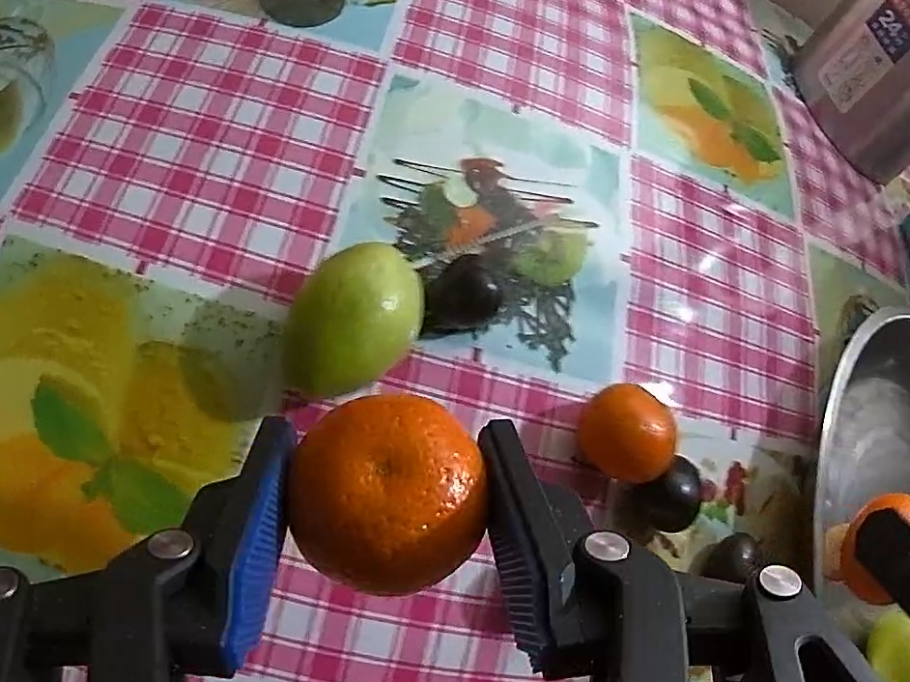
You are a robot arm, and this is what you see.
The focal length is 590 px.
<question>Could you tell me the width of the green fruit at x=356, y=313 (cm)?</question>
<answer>3.6</answer>
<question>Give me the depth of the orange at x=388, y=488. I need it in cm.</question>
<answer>9.5</answer>
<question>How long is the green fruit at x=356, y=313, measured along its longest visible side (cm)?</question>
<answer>5.2</answer>
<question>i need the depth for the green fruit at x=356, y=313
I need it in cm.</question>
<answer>17.3</answer>
